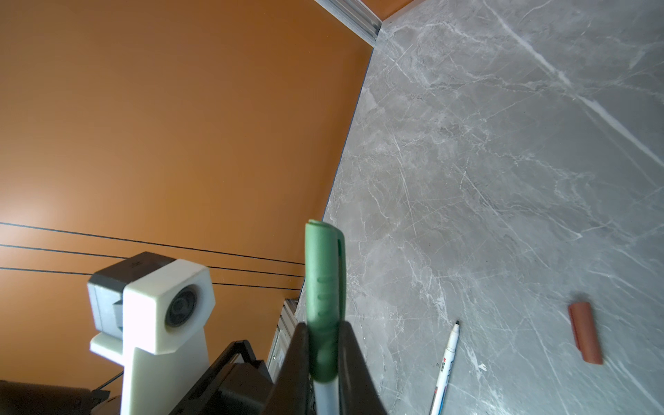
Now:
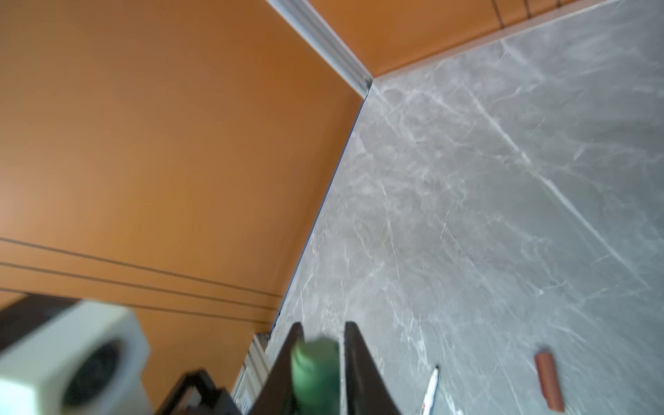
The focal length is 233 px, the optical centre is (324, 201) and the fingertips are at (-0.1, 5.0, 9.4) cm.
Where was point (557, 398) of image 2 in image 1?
[594, 350]
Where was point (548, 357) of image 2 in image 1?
[585, 306]
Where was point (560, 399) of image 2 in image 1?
[597, 351]
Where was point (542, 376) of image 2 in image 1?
[577, 327]
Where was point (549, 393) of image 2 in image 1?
[585, 345]
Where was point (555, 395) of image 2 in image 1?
[592, 346]
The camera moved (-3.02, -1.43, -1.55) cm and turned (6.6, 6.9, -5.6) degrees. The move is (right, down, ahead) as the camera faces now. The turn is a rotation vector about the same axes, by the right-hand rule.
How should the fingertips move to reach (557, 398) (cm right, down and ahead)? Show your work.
Match in image 1: (594, 350)
Lens distortion: small
Without the rotation = (594, 350) rotated by (-6.6, -6.9, 5.6) degrees = (539, 394)
Parallax in x = 539 - 557 = -18 px
Pixels from centre = 539 - 324 = 215 px
Depth = (focal length * move right - pixels from centre * move ahead) / parallax = (233 * (-3.02) - 215 * (-1.55)) / (-18) = (-703.66 - (-333.25)) / (-18) = -370.41 / (-18) = 20.6 cm
Right of the camera ~ 20.7 cm
Down from the camera ~ 16.4 cm
From the fingertips = (right, down, depth) - fingertips = (20.7, 16.4, 20.6) - (-0.1, 5.0, 9.4) = (20.8, 11.4, 11.2) cm
Is that point where the fingertips would close? no
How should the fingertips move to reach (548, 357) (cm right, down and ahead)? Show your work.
Match in image 1: (585, 306)
Lens distortion: small
Without the rotation = (585, 306) rotated by (-6.6, -6.9, 5.6) degrees = (531, 348)
Parallax in x = 531 - 548 = -17 px
Pixels from centre = 531 - 324 = 207 px
Depth = (focal length * move right - pixels from centre * move ahead) / parallax = (233 * (-3.02) - 207 * (-1.55)) / (-17) = (-703.66 - (-320.85)) / (-17) = -382.81 / (-17) = 22.5 cm
Right of the camera ~ 21.7 cm
Down from the camera ~ 14.2 cm
From the fingertips = (right, down, depth) - fingertips = (21.7, 14.2, 22.5) - (-0.1, 5.0, 9.4) = (21.8, 9.2, 13.1) cm
Is that point where the fingertips would close? no
